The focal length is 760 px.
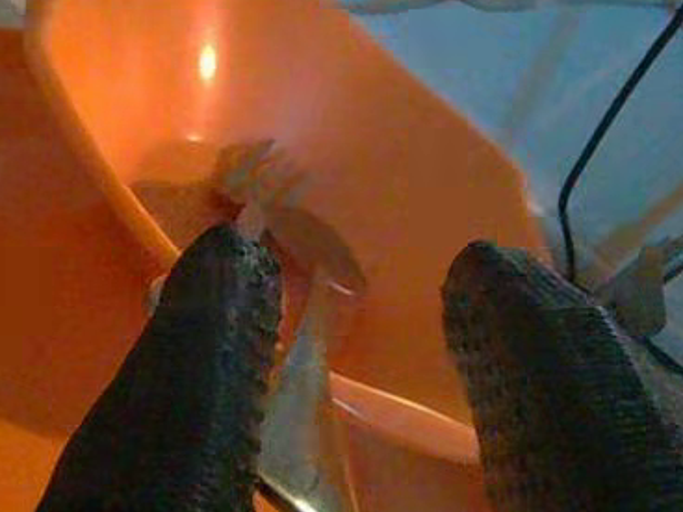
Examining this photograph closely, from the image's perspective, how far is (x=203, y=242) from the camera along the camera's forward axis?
9.4cm

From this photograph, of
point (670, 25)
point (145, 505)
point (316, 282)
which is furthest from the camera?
point (670, 25)

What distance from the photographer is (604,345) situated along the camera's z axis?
75 millimetres

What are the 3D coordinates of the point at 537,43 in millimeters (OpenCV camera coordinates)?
(127, -139, 488)

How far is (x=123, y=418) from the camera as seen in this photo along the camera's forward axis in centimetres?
6.6

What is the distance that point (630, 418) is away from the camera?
6.6cm

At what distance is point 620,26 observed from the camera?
0.487 metres

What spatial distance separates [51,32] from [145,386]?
4.59 inches

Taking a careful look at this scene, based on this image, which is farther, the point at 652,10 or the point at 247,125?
the point at 652,10

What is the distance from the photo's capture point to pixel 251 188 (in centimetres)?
26.3

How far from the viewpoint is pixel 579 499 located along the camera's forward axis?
0.208ft

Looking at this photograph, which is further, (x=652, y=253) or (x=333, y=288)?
(x=652, y=253)

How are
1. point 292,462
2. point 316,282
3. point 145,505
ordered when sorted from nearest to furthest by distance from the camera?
point 145,505 < point 292,462 < point 316,282

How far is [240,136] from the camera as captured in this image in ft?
0.889

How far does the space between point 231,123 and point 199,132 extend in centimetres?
1.4

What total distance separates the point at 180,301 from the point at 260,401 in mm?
14

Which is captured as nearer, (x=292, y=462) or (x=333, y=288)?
(x=292, y=462)

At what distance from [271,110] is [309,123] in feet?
0.051

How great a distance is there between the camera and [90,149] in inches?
5.63

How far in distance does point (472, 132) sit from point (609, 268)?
336 millimetres

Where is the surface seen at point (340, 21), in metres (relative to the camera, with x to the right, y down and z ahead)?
(-0.001, -0.090, 0.283)

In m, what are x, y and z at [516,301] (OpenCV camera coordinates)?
(0.019, 0.005, 0.085)

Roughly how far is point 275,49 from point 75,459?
0.232 meters
